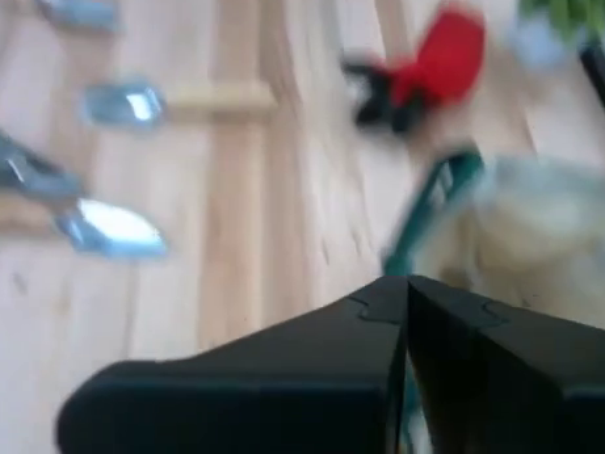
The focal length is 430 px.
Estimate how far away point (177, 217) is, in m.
0.33
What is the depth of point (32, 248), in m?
0.31
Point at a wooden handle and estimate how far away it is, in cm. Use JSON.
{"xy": [229, 97], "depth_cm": 39.6}
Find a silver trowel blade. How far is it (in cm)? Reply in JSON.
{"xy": [106, 230], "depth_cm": 32.1}
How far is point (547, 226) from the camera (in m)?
0.24
